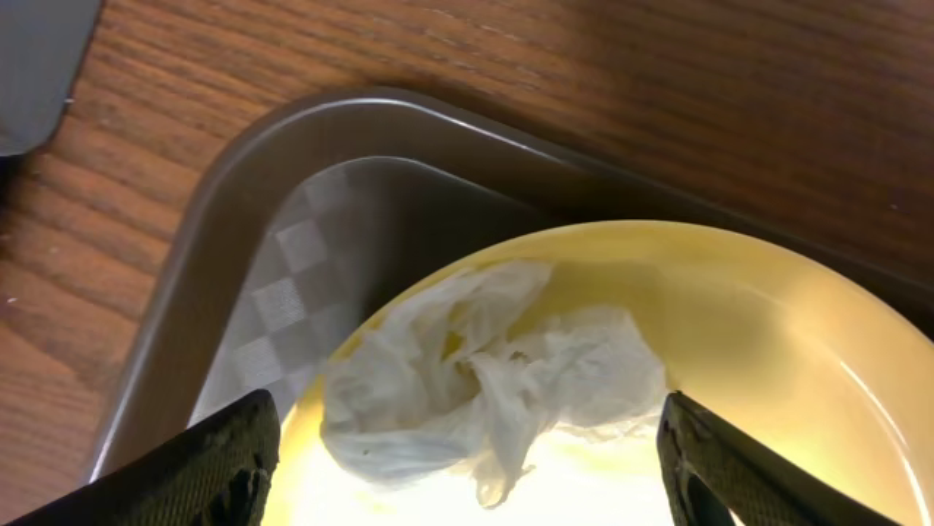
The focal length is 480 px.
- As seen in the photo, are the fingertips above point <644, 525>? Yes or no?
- yes
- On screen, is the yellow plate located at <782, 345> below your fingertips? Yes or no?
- no
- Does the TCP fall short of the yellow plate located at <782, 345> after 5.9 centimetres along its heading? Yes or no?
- no
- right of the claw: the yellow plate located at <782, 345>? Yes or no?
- yes
